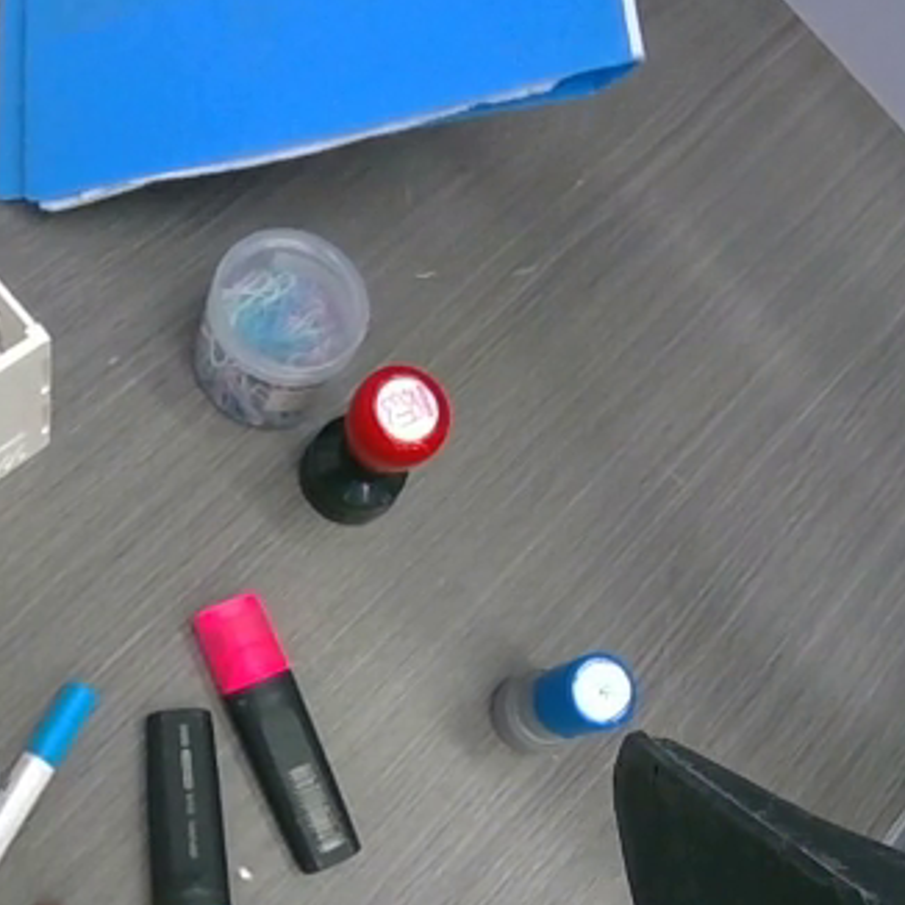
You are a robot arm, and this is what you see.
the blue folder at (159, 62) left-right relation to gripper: left
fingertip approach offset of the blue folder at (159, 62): 36.4cm
